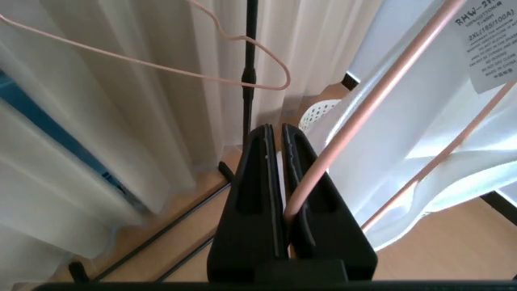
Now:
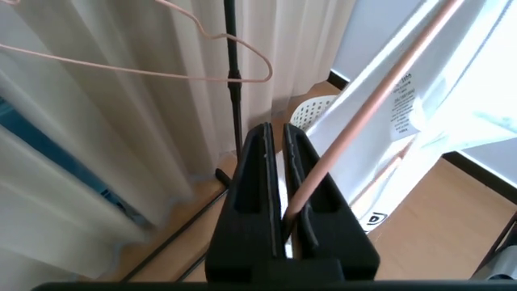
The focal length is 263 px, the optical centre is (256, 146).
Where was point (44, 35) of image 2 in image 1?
[55, 15]
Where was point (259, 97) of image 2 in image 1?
[271, 94]
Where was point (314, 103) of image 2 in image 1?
[326, 106]
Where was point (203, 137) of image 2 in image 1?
[210, 129]
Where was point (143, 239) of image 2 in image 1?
[141, 224]
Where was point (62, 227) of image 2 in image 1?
[62, 207]
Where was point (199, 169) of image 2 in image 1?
[203, 160]
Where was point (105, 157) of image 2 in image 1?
[109, 142]
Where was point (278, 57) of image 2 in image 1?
[294, 56]
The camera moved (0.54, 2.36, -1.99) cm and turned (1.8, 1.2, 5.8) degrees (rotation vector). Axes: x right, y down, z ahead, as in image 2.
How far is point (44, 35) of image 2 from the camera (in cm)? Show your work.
Same point in image 1: (55, 15)
Lens distortion: small
Corrected for the turn = (55, 15) rotated by (-1.8, -1.2, -5.8) degrees = (37, 44)
Shift in y = 44 - 35 = 9 px, too small to triangulate
Depth: about 48.4 cm
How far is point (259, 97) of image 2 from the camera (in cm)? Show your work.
Same point in image 1: (271, 94)
Lens distortion: small
Corrected for the turn = (271, 94) rotated by (-1.8, -1.2, -5.8) degrees = (261, 102)
Shift in y = 102 - 97 = 5 px, too small to triangulate
Depth: about 108.8 cm
